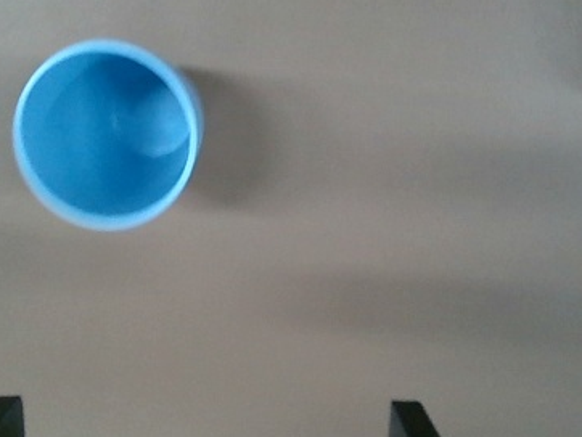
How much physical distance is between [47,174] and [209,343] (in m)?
0.168

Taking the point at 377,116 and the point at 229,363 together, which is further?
the point at 229,363

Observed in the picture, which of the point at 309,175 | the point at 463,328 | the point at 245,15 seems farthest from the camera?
the point at 463,328

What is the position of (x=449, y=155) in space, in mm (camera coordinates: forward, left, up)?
(367, -92, 37)

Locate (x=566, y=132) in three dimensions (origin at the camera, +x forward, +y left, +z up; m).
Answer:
(0.365, -0.158, 0.050)

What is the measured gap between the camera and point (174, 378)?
401 mm

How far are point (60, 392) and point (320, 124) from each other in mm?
241

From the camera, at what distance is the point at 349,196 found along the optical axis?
14.65 inches

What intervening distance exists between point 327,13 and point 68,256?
213 mm

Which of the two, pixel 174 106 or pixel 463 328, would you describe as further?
pixel 463 328

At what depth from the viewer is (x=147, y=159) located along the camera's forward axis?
14.14 inches

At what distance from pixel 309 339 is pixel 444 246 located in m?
0.101

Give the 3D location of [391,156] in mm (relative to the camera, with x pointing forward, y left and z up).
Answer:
(366, -58, 36)

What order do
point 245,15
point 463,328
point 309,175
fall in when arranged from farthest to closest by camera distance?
1. point 463,328
2. point 309,175
3. point 245,15

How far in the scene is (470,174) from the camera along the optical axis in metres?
0.370

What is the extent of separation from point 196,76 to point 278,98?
0.160 feet

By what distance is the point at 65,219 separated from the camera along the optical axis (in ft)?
1.221

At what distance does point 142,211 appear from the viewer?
0.278m

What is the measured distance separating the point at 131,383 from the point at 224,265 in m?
0.101

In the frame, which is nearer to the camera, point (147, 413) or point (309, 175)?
point (309, 175)

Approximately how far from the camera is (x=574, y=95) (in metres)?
0.360

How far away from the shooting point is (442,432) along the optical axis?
0.413 metres

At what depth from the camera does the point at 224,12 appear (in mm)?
343
